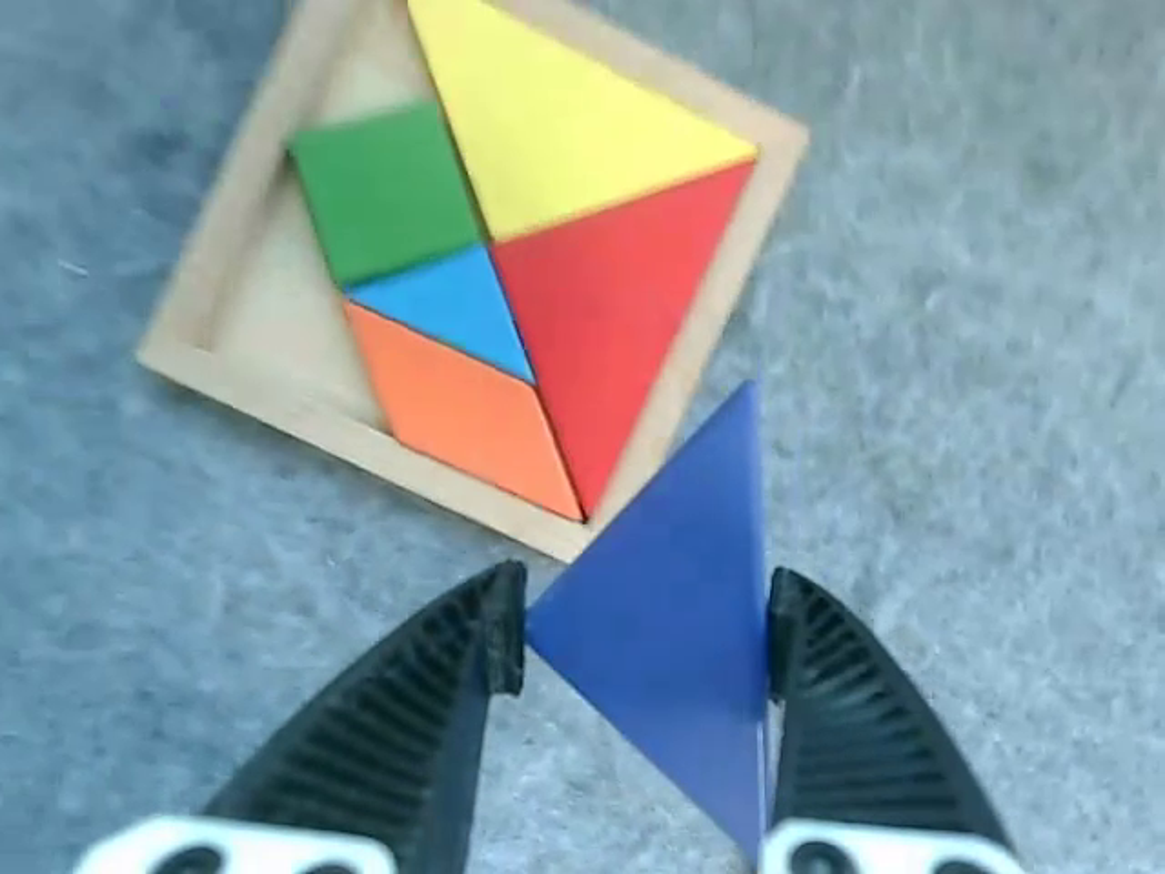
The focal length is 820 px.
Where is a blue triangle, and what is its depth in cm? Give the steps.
Location: (648, 623)
Edge pixels: (528, 627), (765, 622)
Size in the image = sqrt((765 - 528)^2 + (627 - 622)^2) = 237 px
Physical size ≈ 3.3 cm
Depth = focal length * physical size / size in the image = 820 * 3.3 / 237 = 11.4 cm
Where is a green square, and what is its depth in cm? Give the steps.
Location: (383, 181)
Edge pixels: (312, 213), (459, 167)
Size in the image = sqrt((459 - 312)^2 + (213 - 167)^2) = 154 px
Physical size ≈ 3.5 cm
Depth = focal length * physical size / size in the image = 820 * 3.5 / 154 = 18.6 cm
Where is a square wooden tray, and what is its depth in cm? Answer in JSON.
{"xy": [248, 328], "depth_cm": 19.6}
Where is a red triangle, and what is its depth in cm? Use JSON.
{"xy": [601, 286], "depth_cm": 19.6}
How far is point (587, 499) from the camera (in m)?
0.20
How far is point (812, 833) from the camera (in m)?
0.07
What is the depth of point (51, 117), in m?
0.19
